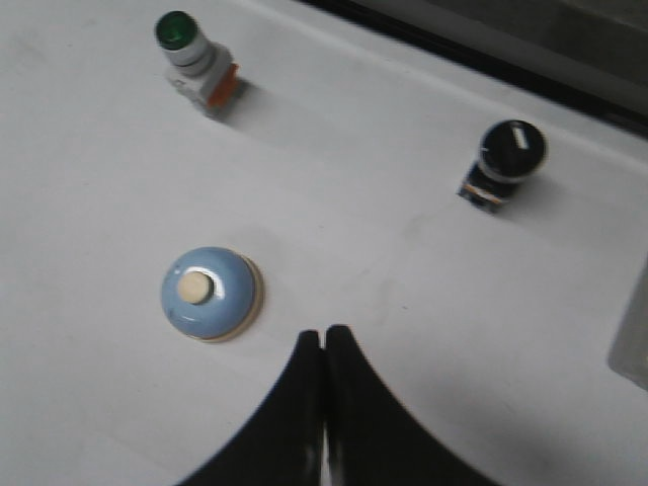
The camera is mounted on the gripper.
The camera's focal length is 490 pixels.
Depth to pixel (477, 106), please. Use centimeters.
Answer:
Approximately 32.7 centimeters.
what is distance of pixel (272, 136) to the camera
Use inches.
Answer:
Close to 13.3 inches.
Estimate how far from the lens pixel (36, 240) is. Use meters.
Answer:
Approximately 0.335 meters.
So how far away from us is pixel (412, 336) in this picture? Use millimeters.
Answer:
The depth is 302 millimeters.
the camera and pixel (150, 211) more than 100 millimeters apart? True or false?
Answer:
true
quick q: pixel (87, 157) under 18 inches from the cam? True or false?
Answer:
true
